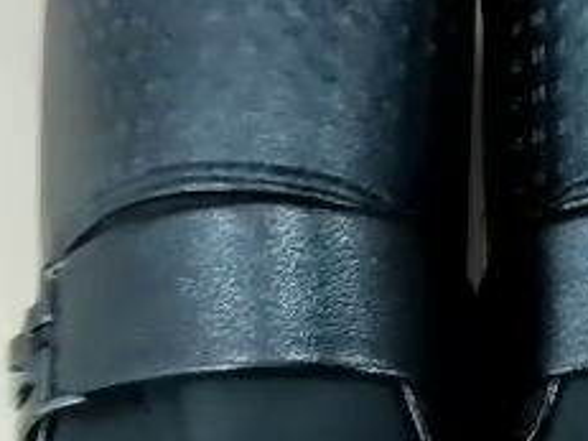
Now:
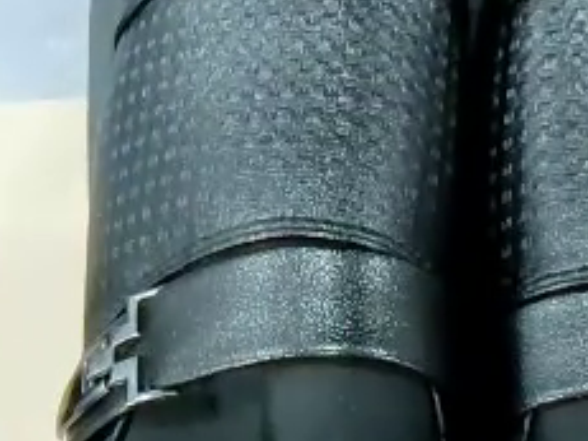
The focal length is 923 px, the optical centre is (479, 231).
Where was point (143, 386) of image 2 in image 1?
moved
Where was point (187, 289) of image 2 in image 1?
moved
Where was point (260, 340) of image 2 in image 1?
moved
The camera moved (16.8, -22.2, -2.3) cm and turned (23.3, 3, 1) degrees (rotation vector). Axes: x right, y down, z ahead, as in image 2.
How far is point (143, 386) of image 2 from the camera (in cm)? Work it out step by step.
Same point in image 1: it moved, so can't triangulate
Depth: about 14.6 cm
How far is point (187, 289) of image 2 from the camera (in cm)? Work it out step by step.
Same point in image 1: it moved, so can't triangulate
Depth: about 15.4 cm
